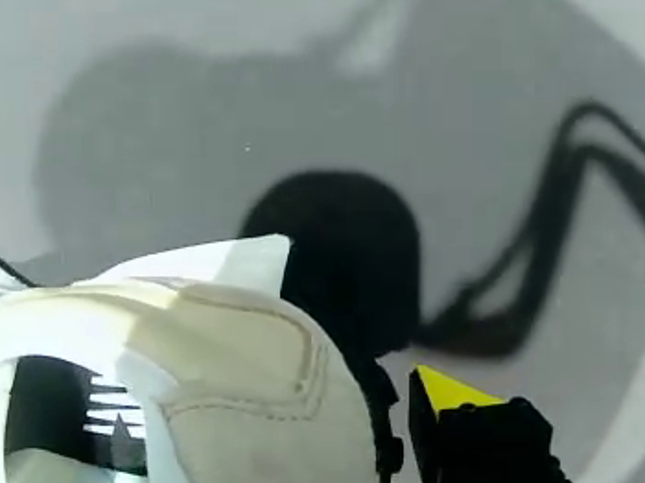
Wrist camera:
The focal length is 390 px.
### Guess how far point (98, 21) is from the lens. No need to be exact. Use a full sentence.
In this image, the depth of point (98, 21) is roughly 14 centimeters.

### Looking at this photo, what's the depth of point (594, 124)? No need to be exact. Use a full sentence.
Relative to the camera, point (594, 124) sits at a depth of 15 centimeters.

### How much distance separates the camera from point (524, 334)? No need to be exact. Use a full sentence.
Point (524, 334) appears at a camera distance of 15 centimeters.

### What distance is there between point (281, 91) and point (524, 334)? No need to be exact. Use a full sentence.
The real-world distance between point (281, 91) and point (524, 334) is approximately 14 centimeters.

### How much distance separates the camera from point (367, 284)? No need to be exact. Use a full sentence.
The depth of point (367, 284) is 15 centimeters.

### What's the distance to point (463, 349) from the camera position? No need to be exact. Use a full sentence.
Measured from the camera, point (463, 349) is 15 centimeters away.

